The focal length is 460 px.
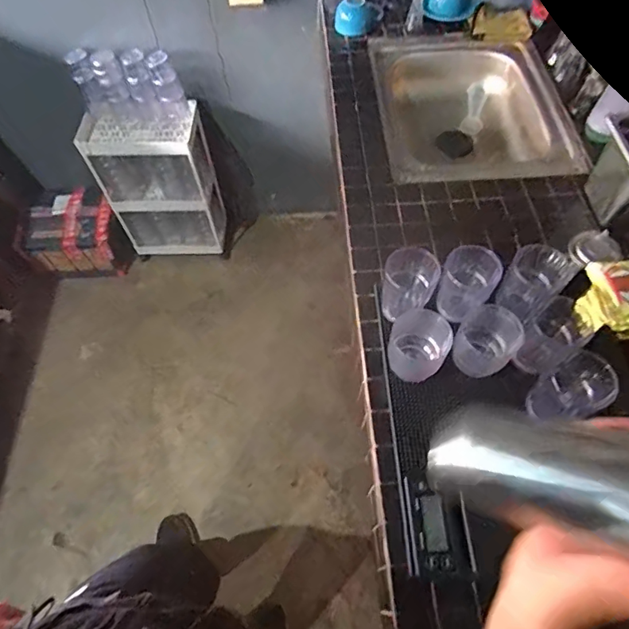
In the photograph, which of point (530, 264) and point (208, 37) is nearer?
point (530, 264)

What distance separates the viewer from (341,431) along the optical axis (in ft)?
5.010

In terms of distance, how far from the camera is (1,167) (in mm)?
1743

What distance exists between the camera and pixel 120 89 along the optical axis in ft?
4.686

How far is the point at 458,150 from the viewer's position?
118.9cm

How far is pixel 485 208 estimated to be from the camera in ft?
2.925

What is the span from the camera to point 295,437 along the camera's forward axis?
1.536m

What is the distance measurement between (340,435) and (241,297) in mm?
684

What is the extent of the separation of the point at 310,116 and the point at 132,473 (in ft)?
4.707

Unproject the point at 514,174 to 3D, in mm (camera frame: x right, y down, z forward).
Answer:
(420, -293, 963)

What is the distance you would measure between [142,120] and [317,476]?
1.298 meters

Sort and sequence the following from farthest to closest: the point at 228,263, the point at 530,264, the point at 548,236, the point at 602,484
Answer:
the point at 228,263, the point at 548,236, the point at 530,264, the point at 602,484

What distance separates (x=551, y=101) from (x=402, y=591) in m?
1.121

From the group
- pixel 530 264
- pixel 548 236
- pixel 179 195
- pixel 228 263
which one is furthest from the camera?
pixel 228 263

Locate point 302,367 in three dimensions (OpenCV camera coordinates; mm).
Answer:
(-42, 187, 1635)

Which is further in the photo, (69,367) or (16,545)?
(69,367)

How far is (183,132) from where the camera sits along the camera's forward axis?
1.562 metres

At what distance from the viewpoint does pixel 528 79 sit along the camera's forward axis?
1183 millimetres

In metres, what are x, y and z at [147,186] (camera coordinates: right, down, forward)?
(-0.601, -0.459, 1.649)

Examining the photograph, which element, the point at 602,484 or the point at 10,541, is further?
the point at 10,541

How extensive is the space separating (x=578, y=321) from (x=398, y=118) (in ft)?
2.557

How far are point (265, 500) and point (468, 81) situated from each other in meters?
1.367

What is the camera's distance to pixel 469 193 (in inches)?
36.13
